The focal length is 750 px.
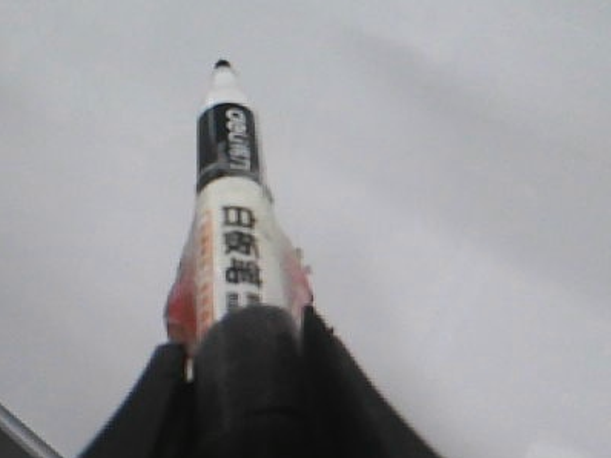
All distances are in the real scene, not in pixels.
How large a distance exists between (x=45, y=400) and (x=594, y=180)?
36.7cm

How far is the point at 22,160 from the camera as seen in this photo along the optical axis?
1.378 ft

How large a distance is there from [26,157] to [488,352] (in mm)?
272

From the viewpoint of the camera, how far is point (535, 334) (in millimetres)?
280

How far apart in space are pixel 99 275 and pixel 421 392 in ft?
0.628

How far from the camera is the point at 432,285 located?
298 millimetres

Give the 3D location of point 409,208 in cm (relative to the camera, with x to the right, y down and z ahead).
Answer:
(3.9, -0.8, 29.4)

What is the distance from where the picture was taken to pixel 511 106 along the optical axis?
260mm

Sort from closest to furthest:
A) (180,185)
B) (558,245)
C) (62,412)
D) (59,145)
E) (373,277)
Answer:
1. (558,245)
2. (373,277)
3. (180,185)
4. (59,145)
5. (62,412)

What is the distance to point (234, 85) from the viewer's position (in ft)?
0.541

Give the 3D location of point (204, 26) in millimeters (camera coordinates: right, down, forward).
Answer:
(-44, -88, 323)

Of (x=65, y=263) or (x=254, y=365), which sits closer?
(x=254, y=365)

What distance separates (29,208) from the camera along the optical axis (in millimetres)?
429

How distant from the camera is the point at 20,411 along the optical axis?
0.502 m

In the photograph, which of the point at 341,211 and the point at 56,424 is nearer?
the point at 341,211

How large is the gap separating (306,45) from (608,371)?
0.159 m

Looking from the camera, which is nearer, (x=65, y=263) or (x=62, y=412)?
(x=65, y=263)

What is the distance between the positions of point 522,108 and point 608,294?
0.220 feet

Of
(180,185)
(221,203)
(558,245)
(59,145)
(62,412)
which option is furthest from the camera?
(62,412)

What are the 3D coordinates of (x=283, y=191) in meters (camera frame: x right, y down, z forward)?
(-0.010, -0.016, 0.326)

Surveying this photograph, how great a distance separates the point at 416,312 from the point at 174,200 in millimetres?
131

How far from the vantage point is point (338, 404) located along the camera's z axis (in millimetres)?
91

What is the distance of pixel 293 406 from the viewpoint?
0.302 feet
